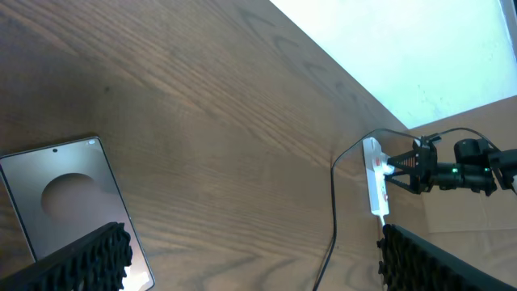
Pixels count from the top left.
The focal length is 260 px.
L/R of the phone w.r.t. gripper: left
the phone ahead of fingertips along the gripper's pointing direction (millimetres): 122
